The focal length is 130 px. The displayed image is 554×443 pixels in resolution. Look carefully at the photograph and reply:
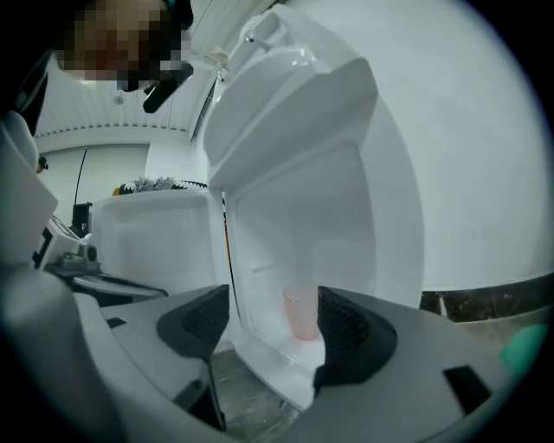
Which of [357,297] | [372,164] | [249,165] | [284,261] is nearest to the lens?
[357,297]

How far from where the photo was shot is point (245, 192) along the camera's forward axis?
9.13 inches

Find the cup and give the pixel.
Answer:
(301,312)

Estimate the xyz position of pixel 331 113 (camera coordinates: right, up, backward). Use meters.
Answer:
(0.047, 0.094, -0.089)

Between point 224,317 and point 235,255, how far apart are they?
0.606 ft

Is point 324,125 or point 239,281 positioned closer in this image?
point 324,125

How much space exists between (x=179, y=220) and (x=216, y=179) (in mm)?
124

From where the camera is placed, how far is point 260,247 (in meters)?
0.286

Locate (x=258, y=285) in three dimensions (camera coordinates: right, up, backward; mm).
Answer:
(-41, -142, -276)

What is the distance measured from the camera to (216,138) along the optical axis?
0.493 ft

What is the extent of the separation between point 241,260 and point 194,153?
9.619ft

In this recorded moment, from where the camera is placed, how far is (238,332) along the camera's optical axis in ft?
0.825

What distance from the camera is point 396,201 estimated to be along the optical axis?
7.9cm

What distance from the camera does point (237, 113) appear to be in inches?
4.48

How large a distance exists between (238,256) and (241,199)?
0.384ft

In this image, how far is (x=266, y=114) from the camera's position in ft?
0.325

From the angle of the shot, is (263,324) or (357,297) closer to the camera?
(357,297)

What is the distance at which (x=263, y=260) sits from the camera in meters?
0.289
